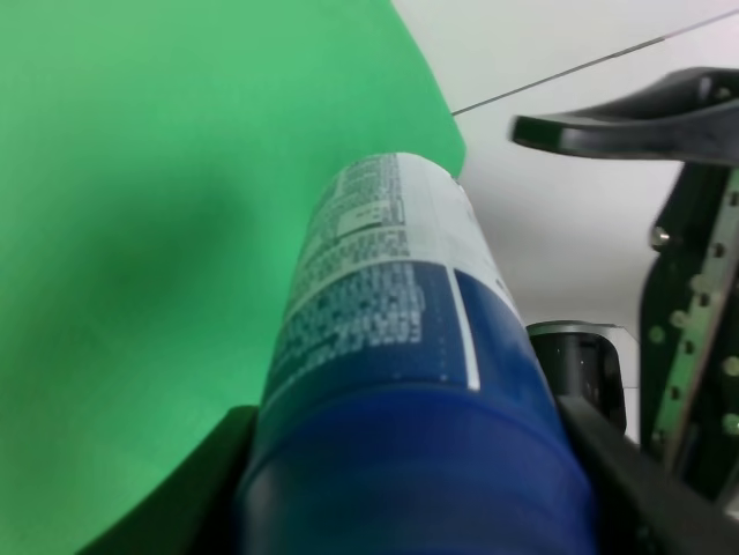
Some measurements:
What's the distance from my viewpoint to the spot at (560, 72), in millimeters? No need to be exact. Answer in a sentence. Answer: Looking through the camera, the spot at (560, 72) is about 601mm away.
Of the two, the spot at (51, 67) and the spot at (594, 217), which is closest to the camera? Answer in a sentence. Answer: Of the spot at (594, 217) and the spot at (51, 67), the one nearer the lens is the spot at (51, 67).
is the spot at (134, 269) further away than 300mm from cam
Return a boolean. Answer: True
Report the depth value at the spot at (580, 309). I need it in millimeters. No need to be exact. Answer in a sentence. Answer: The distance from the camera to the spot at (580, 309) is 815mm.
the depth at the spot at (77, 228), in millimeters? No need to be exact. Answer in a sentence. Answer: From the viewpoint of this photo, the spot at (77, 228) is 382mm away.
I'd like the distance from the camera to the spot at (129, 35). I need it in millimeters. No need to be exact. Answer in a sentence. Answer: From the viewpoint of this photo, the spot at (129, 35) is 407mm away.
